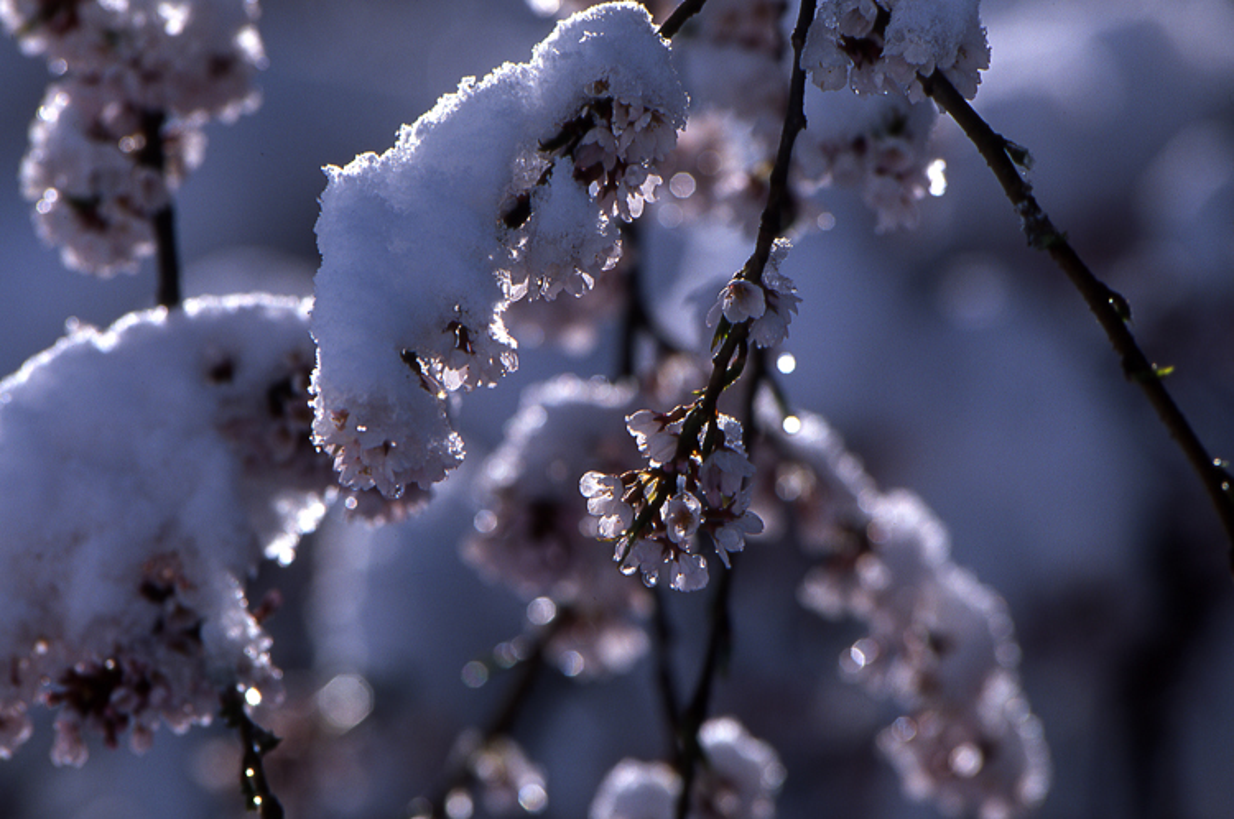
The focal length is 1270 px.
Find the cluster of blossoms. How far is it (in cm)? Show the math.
Location: (691, 459)
Edges: (645, 581), (784, 242)
Size in the image = √((784 - 645)² + (581 - 242)²) = 366 px
Physical size ≈ 12.5 cm
Distance = focal length · physical size / size in the image = 1270 · 12.5 / 366 = 43.4 cm
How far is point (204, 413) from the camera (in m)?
0.595
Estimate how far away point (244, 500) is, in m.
0.595
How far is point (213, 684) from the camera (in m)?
0.550
